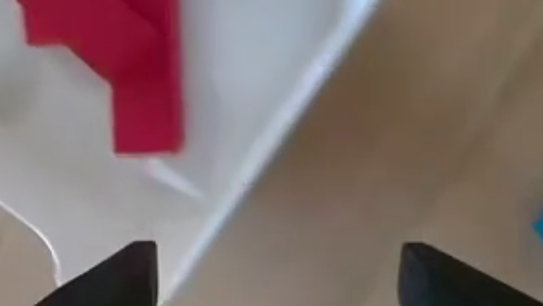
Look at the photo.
Compare the depth of the point at (299, 169) and the point at (10, 180); which is closer to the camera? Answer in a sentence.
Pretty sure it's the point at (10, 180).
Estimate depth: the point at (80, 173). Answer in a sentence.
It's 24.5 centimetres away.
Judge whether the point at (479, 280) lies more than 5.6 centimetres away from the camera. (Y/N)
Y
How far away from the viewer does the point at (2, 91) sit? Answer in a sentence.
It's roughly 24.3 centimetres from the lens.
